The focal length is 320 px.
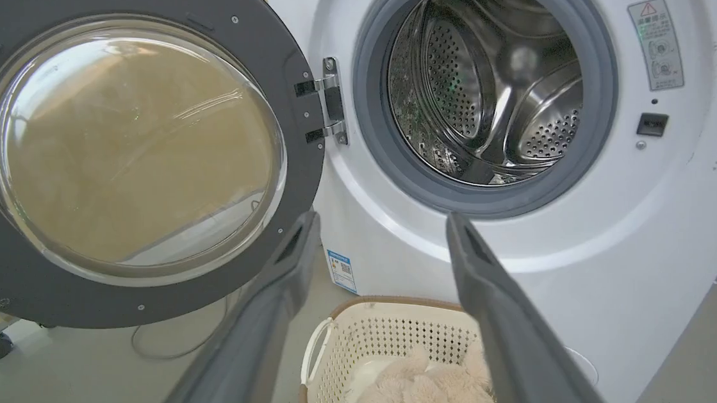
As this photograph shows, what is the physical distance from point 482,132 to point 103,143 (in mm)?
740

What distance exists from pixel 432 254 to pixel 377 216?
0.122 m

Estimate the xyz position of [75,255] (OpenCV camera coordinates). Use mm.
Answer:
(-319, 61, 361)

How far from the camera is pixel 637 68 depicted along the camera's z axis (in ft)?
0.894

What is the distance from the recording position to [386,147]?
1.725 feet

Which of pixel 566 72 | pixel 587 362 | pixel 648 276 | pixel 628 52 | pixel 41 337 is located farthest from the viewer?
pixel 41 337

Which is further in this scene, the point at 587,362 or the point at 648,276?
the point at 587,362

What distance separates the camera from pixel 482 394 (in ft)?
1.450

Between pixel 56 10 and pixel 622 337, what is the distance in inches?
29.17

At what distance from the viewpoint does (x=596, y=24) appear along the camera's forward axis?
0.905ft

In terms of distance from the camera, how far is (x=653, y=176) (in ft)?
0.989

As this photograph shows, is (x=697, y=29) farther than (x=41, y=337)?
No

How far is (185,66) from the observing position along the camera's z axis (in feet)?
1.184

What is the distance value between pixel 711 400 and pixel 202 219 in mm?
869

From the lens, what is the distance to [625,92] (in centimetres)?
28.7

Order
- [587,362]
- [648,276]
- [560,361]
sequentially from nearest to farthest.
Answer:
[560,361], [648,276], [587,362]

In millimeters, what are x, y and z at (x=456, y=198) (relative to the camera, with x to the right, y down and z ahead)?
(153, -4, 479)

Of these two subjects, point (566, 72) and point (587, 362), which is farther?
point (566, 72)

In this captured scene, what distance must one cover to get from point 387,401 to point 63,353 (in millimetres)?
811

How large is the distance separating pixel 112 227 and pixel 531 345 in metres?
0.447

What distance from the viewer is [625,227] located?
0.333m

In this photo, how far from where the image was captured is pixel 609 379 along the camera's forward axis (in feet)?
1.409

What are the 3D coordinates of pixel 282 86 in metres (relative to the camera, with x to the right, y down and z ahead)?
(-0.106, -0.163, 0.450)
